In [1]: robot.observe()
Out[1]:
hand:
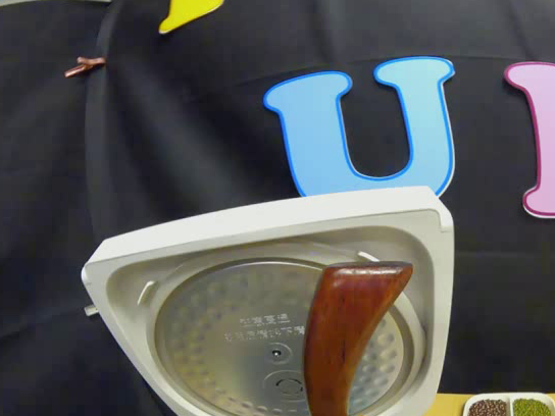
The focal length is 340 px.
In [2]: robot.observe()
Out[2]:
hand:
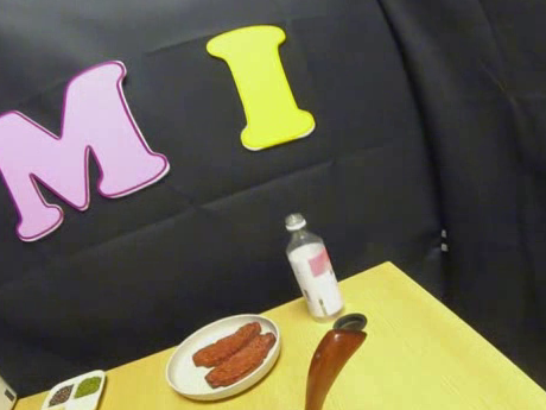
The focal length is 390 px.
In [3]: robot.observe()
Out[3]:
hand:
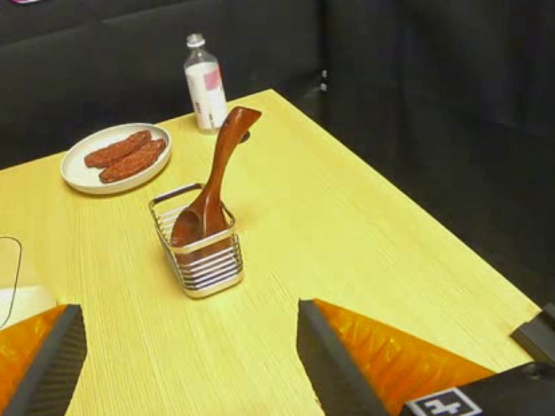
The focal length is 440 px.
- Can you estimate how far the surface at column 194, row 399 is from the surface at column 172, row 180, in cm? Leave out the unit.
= 41
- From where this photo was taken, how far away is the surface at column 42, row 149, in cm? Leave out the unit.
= 87
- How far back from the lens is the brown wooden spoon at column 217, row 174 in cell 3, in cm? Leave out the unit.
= 45
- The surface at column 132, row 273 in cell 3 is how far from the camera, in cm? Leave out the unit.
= 52
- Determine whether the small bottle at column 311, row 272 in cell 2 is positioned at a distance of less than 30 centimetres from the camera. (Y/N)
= N.
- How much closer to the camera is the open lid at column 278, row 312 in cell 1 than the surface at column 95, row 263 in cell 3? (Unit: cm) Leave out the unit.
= 34
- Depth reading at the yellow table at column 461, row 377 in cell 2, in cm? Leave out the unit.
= 37
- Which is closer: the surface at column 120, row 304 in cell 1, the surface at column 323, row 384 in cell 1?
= surface at column 323, row 384 in cell 1
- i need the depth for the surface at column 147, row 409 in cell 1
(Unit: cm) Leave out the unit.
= 67
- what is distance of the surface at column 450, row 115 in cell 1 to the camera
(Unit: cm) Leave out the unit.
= 47
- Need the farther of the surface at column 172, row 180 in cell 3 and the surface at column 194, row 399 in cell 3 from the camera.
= surface at column 172, row 180 in cell 3
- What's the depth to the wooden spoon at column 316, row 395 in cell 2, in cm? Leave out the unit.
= 26
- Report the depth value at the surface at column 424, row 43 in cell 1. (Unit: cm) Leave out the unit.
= 46
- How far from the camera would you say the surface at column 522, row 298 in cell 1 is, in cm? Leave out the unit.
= 43
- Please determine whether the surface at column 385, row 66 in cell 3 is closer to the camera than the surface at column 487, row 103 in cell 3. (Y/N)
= N.
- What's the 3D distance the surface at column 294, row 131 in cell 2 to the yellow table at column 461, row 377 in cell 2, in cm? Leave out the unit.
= 62
